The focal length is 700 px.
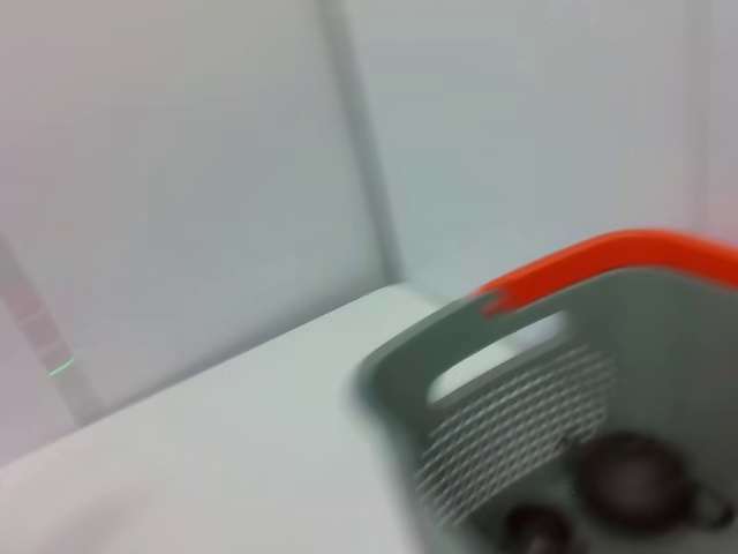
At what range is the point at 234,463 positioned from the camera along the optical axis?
62.0 centimetres

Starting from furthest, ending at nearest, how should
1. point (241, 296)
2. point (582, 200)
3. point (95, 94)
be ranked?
point (241, 296) → point (95, 94) → point (582, 200)

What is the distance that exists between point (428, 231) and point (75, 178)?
0.335 m

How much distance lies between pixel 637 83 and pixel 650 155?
0.047m

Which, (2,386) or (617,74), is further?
(2,386)

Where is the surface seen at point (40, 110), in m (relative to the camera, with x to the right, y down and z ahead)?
(-0.283, -0.143, 0.595)

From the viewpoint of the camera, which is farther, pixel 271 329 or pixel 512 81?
pixel 271 329

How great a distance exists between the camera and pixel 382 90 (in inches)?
26.19

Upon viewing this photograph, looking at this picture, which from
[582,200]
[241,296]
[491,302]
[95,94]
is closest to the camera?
[491,302]

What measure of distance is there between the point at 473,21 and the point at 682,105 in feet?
0.587

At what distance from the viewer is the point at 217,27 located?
25.46 inches

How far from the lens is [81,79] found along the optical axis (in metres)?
0.603

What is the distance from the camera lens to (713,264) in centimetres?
41.9

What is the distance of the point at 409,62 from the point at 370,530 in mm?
389

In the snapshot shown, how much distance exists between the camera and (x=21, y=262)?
630 millimetres

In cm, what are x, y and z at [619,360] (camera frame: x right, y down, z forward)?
(17.1, 5.7, 49.5)

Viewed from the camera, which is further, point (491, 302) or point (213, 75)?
point (213, 75)

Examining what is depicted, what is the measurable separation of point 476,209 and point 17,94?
399mm

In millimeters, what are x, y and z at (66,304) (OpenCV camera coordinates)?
(-293, 23, 665)

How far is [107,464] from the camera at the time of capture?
2.136 feet

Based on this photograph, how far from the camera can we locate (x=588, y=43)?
1.487ft

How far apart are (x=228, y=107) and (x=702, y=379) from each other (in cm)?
47.8

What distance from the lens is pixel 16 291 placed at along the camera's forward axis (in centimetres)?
63.7
